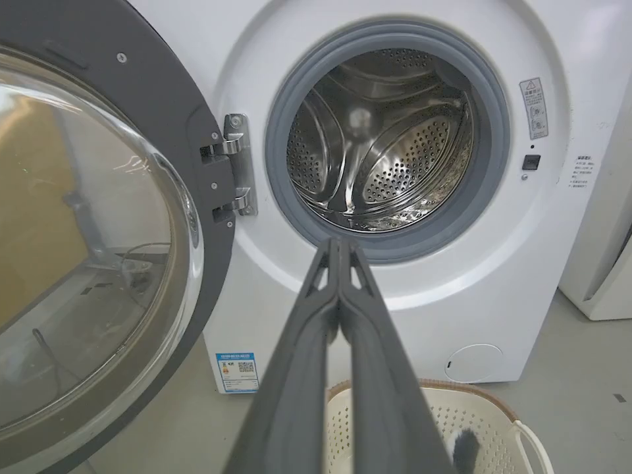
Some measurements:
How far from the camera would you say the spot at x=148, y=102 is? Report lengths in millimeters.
307 mm.
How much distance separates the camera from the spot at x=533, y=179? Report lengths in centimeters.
44.2 cm.
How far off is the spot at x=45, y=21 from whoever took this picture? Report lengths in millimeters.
234 mm.
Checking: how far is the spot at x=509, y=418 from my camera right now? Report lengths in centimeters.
44.4 cm.
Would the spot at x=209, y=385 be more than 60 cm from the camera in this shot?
Yes.
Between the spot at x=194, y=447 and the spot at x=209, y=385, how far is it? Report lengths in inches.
5.2 in.
